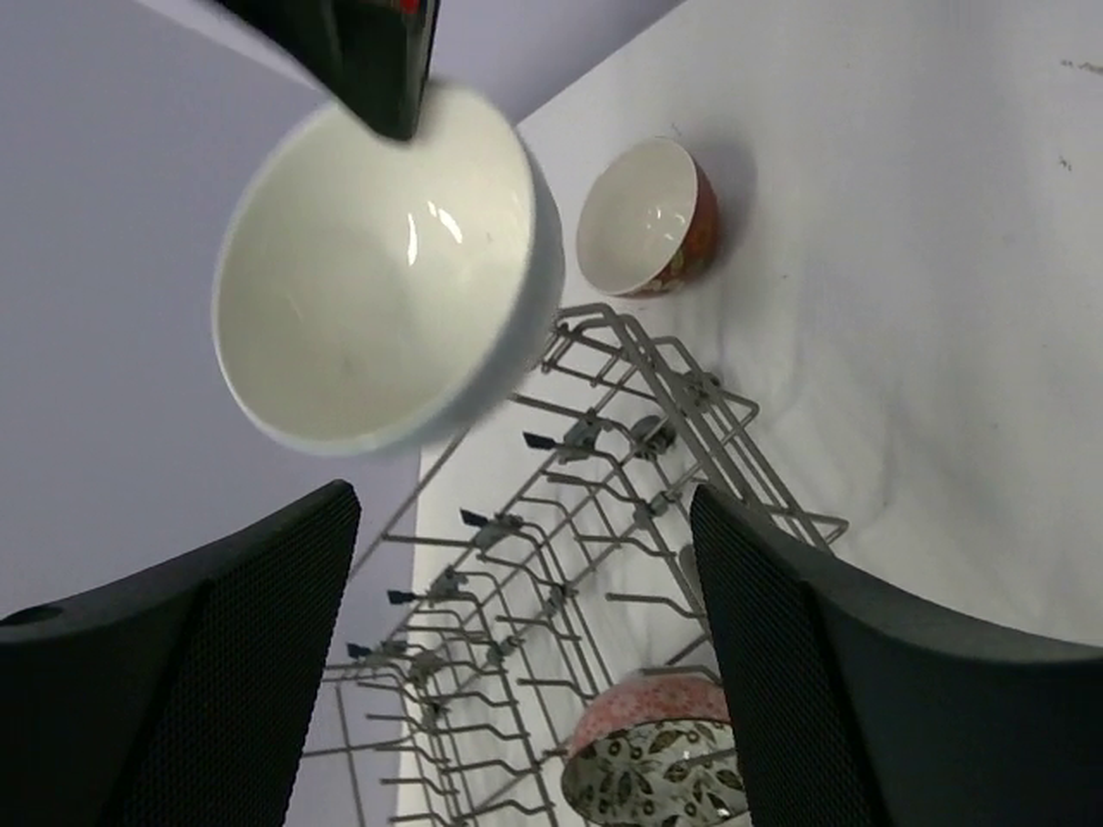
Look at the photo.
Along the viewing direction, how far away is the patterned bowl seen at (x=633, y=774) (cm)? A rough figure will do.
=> From where the picture was taken, the patterned bowl seen at (x=633, y=774) is about 41 cm away.
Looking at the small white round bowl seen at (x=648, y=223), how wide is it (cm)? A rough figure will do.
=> Measured across, the small white round bowl seen at (x=648, y=223) comes to 12 cm.
